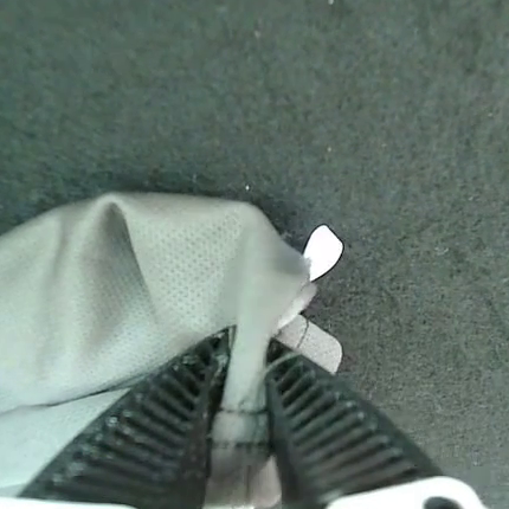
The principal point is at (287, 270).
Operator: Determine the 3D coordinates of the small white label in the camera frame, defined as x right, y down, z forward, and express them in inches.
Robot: 0.4, -0.2, 6.0
